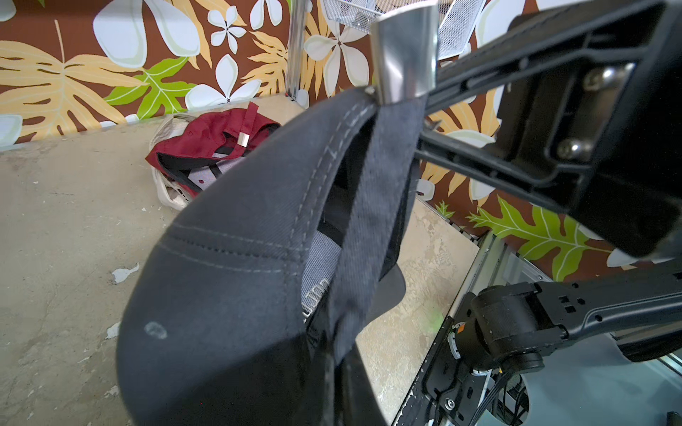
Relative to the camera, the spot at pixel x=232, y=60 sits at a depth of 64 centimeters.
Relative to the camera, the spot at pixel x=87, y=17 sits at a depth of 42 centimeters.
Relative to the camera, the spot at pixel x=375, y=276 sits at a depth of 8 centimeters.
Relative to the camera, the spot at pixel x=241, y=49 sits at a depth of 64 centimeters.
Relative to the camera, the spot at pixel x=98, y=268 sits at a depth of 33 centimeters.
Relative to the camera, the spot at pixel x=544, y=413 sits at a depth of 36 centimeters.
